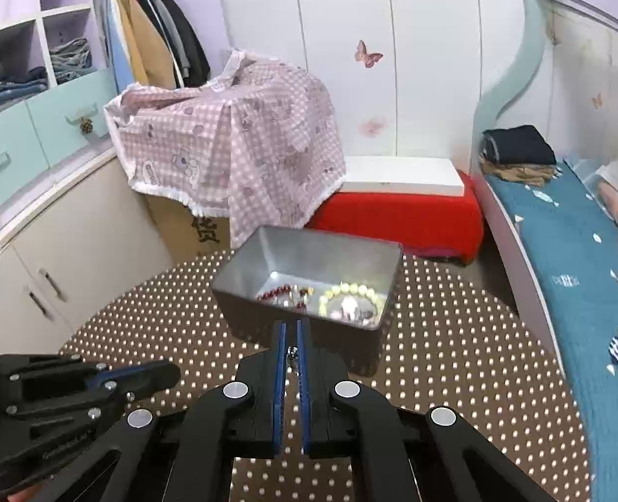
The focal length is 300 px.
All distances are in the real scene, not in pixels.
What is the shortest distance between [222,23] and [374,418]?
1.543 metres

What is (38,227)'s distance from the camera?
1.829 ft

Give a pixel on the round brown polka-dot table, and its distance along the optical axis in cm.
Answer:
[466, 374], 21.7 cm

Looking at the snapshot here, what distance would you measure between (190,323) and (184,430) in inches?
10.33

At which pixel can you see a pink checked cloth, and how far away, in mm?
(235, 138), 702 mm

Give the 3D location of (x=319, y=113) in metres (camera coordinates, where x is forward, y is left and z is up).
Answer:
(1.141, -0.049, 0.555)

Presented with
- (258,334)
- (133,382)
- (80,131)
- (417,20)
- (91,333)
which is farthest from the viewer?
(417,20)

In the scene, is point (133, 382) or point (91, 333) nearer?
point (133, 382)

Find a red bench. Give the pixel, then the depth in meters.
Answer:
(398, 216), 1.205 meters

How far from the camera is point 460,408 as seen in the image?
19.5cm

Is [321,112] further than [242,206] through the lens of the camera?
Yes

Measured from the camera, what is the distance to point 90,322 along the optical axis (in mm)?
309

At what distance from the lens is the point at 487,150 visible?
1084 mm

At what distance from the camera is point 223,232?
95.1 centimetres

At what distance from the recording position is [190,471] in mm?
45

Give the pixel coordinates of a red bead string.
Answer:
(276,293)

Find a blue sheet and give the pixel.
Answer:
[591,285]

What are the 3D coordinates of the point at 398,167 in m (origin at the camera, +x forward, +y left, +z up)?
(1.292, -0.405, 0.374)

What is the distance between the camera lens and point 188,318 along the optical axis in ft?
0.998

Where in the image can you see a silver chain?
(293, 351)

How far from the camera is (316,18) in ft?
3.477

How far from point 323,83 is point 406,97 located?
38.9 centimetres

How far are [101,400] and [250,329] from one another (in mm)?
153
